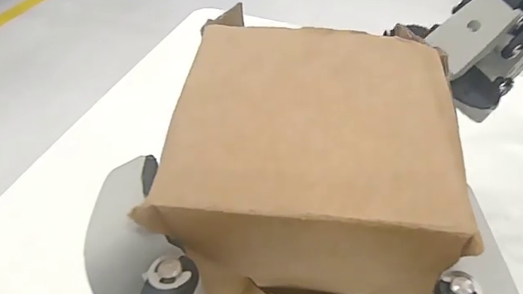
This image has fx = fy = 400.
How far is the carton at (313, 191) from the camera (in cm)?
9.2
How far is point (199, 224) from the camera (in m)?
0.091
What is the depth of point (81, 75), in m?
1.549
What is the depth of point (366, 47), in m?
0.118
